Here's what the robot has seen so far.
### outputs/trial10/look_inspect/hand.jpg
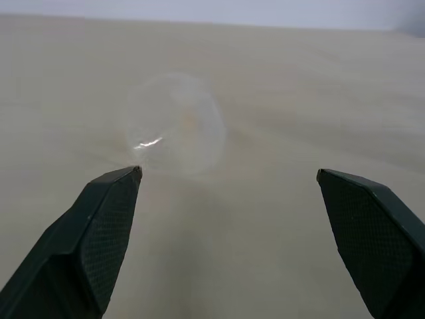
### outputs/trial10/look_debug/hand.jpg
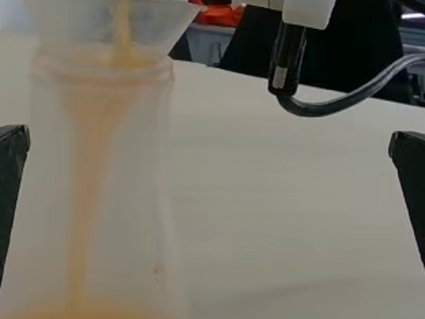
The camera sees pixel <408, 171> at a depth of 10 cm.
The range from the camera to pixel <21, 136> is 10 cm.
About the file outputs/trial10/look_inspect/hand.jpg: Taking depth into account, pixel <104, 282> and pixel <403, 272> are 7 cm apart.
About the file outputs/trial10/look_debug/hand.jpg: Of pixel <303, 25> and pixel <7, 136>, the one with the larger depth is pixel <303, 25>.
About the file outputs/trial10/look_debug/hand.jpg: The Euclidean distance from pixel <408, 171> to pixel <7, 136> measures 7 cm.
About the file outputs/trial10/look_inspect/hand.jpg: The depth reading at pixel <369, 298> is 7 cm.
